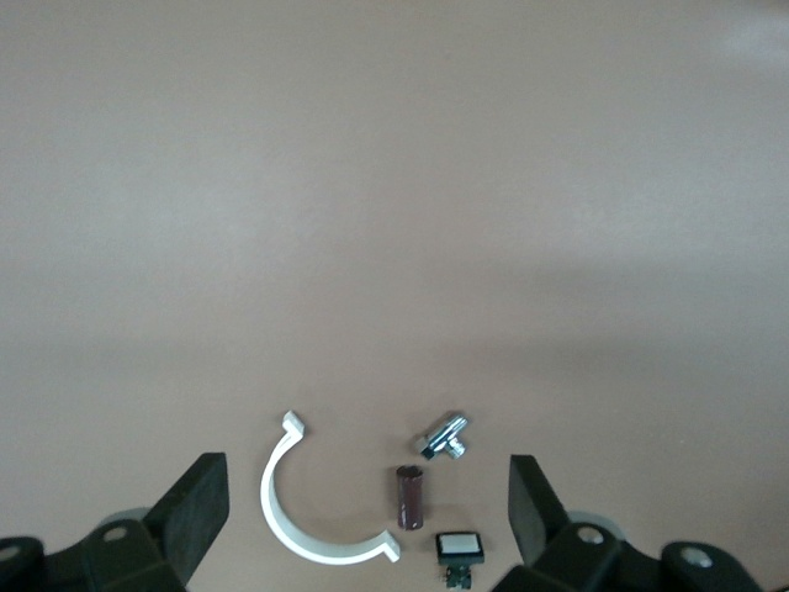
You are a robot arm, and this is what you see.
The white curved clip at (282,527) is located 0.415 m from the end effector's fingertips.
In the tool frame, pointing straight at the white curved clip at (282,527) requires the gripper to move down.
